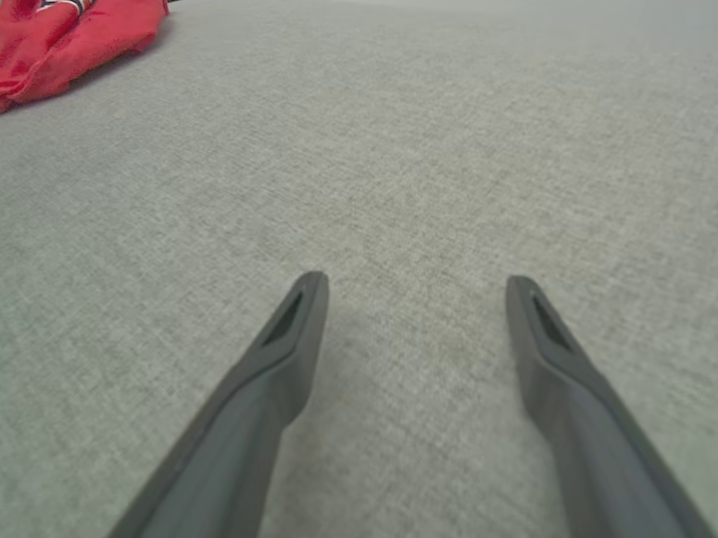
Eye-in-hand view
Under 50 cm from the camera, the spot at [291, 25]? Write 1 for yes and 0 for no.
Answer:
1
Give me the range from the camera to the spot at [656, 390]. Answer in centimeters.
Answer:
Approximately 8.0 cm.
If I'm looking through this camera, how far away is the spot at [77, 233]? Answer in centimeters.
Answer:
That's 16.4 cm.
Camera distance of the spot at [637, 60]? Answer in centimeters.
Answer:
Around 18.7 cm.
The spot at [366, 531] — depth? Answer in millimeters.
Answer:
The spot at [366, 531] sits about 78 mm away.
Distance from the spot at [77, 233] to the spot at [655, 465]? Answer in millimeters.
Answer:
Somewhere around 176 mm.
